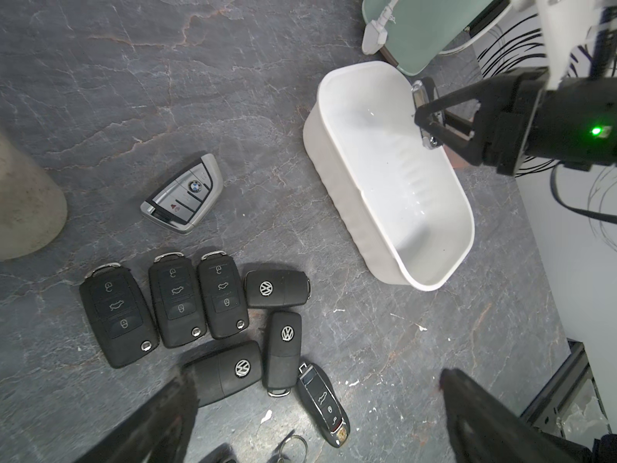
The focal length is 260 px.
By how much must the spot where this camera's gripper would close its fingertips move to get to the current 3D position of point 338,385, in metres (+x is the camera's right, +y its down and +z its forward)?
(0.028, 0.101, 0.177)

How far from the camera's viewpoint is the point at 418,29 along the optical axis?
356mm

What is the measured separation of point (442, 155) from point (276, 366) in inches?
12.43

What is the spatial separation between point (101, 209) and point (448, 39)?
0.46 meters

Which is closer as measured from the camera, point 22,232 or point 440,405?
point 22,232

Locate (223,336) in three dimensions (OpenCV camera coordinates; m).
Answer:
(-0.070, 0.081, 0.216)

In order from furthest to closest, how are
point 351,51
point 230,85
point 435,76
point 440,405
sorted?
point 435,76 > point 351,51 > point 440,405 > point 230,85

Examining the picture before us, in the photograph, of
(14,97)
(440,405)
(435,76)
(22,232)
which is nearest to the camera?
(22,232)

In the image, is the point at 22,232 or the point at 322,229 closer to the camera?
the point at 22,232

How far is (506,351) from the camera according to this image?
16.42 inches

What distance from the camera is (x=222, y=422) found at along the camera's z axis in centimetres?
21.7

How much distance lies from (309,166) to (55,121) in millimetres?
223

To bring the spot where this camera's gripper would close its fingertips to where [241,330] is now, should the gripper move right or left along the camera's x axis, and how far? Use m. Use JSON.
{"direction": "left", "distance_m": 0.061}

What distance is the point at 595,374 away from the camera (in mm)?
531

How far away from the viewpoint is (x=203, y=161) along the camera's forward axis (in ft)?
0.81

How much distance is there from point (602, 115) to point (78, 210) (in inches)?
15.20

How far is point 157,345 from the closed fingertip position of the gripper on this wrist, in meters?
0.16

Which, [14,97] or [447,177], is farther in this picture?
[447,177]

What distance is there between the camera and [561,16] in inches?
6.80

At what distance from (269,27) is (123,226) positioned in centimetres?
27.9

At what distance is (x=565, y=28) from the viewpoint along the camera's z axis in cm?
17.5

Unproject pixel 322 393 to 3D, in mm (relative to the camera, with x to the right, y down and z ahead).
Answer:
(14, 143, 242)

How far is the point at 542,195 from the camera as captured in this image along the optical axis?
22.21 inches

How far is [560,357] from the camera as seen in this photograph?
497 millimetres

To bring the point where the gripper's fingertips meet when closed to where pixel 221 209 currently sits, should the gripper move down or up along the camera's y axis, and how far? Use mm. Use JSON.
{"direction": "up", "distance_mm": 71}

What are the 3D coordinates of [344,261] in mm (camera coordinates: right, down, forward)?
(44, 34, 305)

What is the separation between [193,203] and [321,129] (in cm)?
13.9
